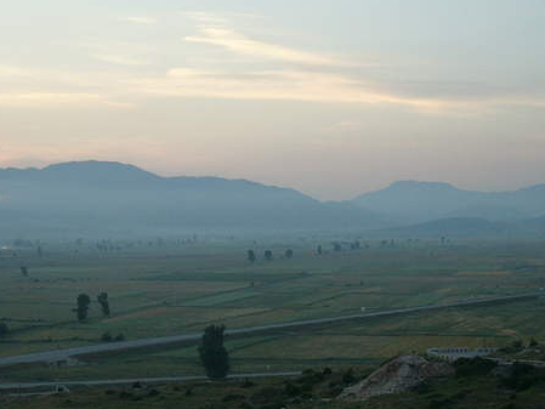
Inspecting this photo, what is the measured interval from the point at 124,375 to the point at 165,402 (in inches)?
1021

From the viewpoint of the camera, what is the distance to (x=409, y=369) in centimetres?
3620

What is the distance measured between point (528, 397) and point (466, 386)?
471cm

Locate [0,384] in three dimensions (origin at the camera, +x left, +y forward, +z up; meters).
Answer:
(22.85, 63.69, -15.19)

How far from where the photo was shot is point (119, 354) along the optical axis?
78615 mm

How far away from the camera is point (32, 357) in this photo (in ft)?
255

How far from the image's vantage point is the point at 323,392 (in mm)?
39457

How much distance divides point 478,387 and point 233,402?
13691 millimetres

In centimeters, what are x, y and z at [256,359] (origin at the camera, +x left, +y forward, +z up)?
(152, 7275, -1496)

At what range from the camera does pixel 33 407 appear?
42.6 m

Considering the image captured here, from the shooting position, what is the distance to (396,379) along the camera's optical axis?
35747 millimetres

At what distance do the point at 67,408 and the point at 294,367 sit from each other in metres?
29.5

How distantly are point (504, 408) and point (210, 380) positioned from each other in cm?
3430

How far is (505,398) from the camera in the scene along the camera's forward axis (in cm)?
2845

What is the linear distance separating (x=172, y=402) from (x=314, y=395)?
7.83 m

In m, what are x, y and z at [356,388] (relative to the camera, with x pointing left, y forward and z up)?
(-4.09, 37.21, -9.08)

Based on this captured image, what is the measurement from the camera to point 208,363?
201ft

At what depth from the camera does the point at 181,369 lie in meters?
68.5
